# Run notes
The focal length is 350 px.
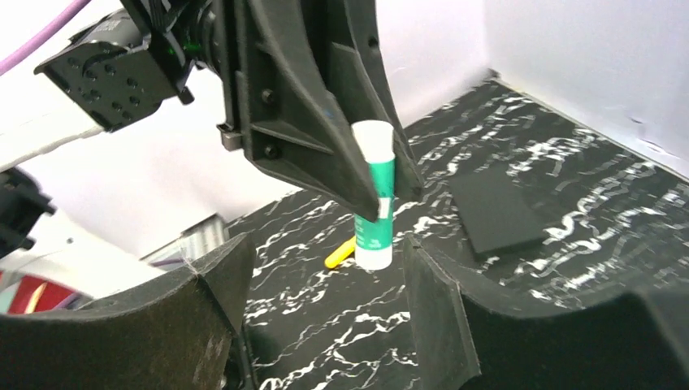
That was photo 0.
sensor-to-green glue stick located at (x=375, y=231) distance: 6.8 inches
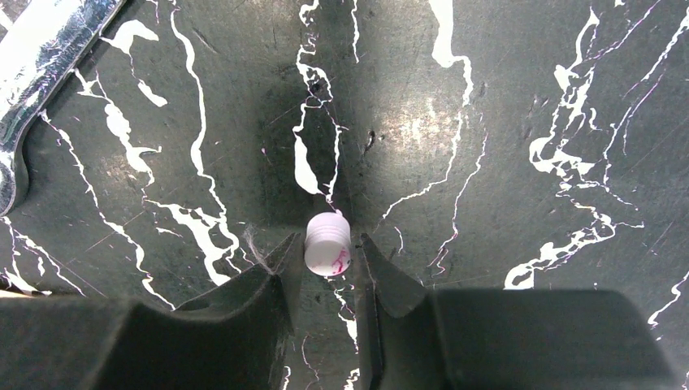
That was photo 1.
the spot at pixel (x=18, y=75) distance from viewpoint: 4.8 inches
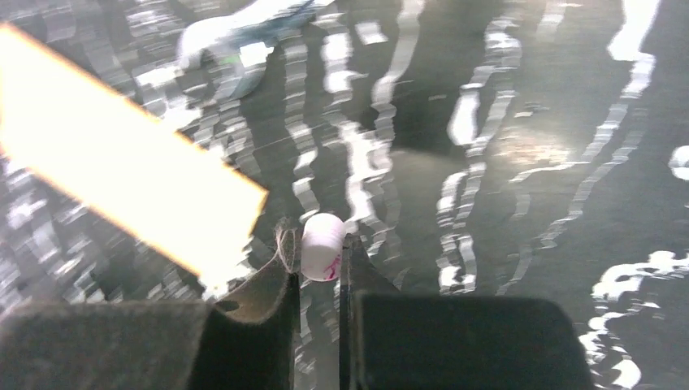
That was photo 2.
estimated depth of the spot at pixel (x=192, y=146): 9.4 inches
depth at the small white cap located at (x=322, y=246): 5.2 inches
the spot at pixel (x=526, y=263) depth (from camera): 8.2 inches
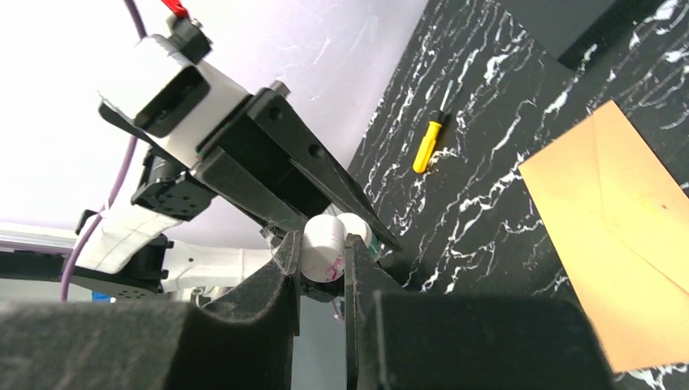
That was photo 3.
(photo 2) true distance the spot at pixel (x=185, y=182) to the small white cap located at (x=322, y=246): 6.5 inches
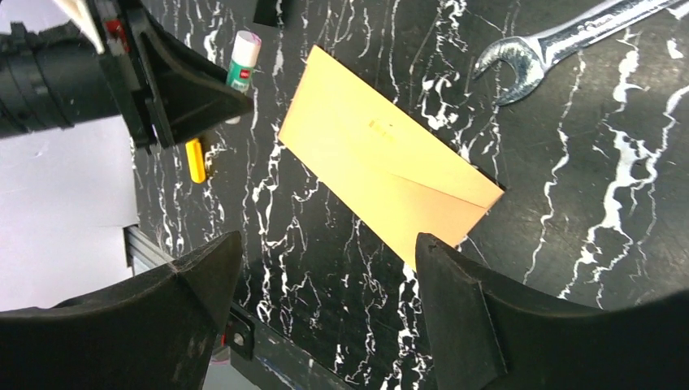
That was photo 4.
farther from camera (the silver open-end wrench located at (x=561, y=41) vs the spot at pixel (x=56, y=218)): the spot at pixel (x=56, y=218)
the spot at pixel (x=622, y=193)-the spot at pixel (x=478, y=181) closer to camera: the spot at pixel (x=622, y=193)
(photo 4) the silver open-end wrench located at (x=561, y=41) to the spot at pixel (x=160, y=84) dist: 10.5 inches
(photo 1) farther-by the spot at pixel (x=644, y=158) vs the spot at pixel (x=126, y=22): 1.2 inches
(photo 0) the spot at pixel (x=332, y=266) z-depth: 24.2 inches
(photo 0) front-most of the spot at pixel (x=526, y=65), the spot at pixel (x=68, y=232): the spot at pixel (x=68, y=232)
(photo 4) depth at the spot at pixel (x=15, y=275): 23.8 inches
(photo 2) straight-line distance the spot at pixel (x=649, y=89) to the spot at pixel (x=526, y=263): 4.2 inches
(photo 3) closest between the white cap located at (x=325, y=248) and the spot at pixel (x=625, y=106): the white cap located at (x=325, y=248)
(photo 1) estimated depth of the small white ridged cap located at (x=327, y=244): 5.5 inches
